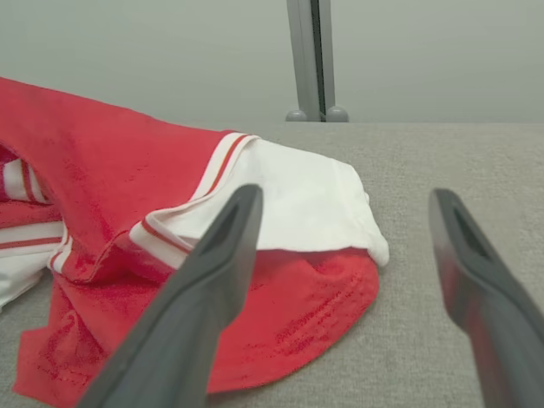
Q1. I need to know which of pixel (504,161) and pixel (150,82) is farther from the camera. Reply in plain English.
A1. Probably pixel (150,82).

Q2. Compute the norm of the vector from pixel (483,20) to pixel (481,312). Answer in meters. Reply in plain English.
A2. I'd say 0.644 meters.

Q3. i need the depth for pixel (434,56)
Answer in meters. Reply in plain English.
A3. It's about 0.626 meters away.

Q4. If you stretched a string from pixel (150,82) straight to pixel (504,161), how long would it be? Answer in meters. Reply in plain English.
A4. I get 0.629 meters.

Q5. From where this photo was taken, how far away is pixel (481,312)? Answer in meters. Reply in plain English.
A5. 0.071 meters.

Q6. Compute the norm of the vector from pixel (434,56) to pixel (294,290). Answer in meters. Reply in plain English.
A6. Best guess: 0.548 meters.

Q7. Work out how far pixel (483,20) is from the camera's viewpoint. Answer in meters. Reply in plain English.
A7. 0.572 meters or so.

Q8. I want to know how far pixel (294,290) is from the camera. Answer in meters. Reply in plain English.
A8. The depth is 0.221 meters.

